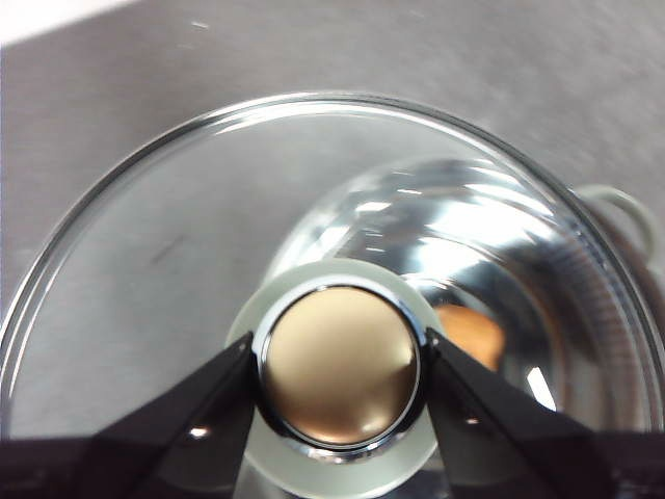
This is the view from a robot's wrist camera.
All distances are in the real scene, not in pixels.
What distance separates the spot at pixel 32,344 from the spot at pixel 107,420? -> 88 millimeters
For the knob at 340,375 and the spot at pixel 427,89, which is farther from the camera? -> the spot at pixel 427,89
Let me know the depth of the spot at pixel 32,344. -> 382 millimeters
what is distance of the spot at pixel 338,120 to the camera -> 447 millimeters
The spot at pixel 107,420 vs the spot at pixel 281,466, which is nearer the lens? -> the spot at pixel 281,466
